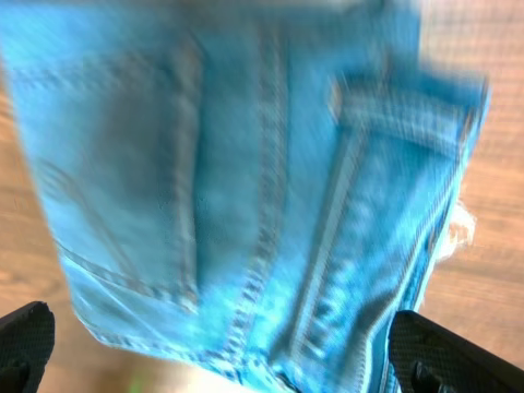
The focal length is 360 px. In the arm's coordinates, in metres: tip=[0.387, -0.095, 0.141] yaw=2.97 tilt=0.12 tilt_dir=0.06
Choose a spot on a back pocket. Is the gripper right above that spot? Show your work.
Back pocket: pixel (107, 109)
Spot straight below the gripper: (249, 141)
Gap right in the picture ≈ -0.091 m
Gap up in the picture ≈ 0.019 m
Picture right, in the arm's axes = (cos(yaw), sin(yaw)) = (cos(2.97), sin(2.97)) = (-0.985, 0.171)
Picture up, in the arm's axes = (-sin(yaw), cos(yaw)) = (-0.171, -0.985)
Move = gap right × picture right + gap up × picture up = -0.091 × (-0.985, 0.171) + 0.019 × (-0.171, -0.985) = (0.086, -0.034) m
Goal = tip + move = (0.387, -0.095) + (0.086, -0.034) = (0.473, -0.129) m
Distance to move = √(0.086² + (-0.034)²) = 0.092 m
Lined up (within 0.02 m)? 0.092 ≥ 0.02, so no
